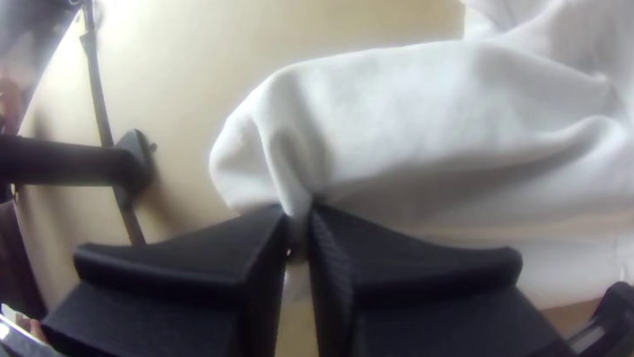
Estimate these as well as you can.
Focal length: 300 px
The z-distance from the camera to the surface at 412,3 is five inches.
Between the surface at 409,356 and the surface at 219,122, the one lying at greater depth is the surface at 219,122.
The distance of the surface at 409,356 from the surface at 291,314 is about five inches.
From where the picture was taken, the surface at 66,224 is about nine inches away.
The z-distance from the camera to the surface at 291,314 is six inches.
